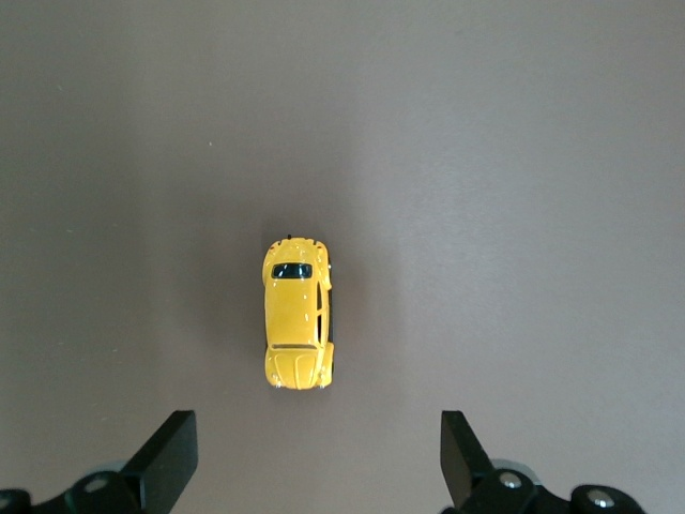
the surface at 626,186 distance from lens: 27.8cm
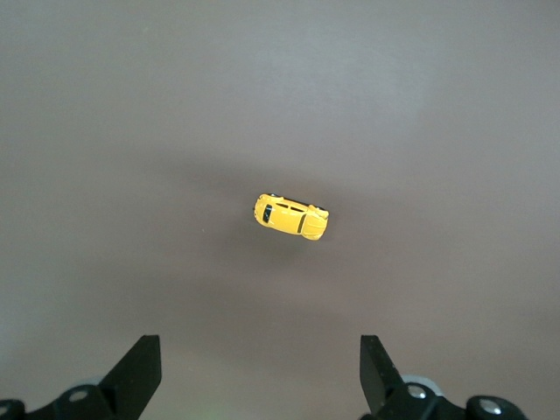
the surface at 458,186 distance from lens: 47.9cm
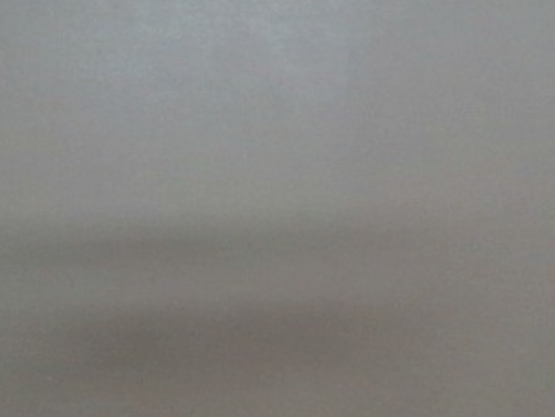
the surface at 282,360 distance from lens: 62.4cm
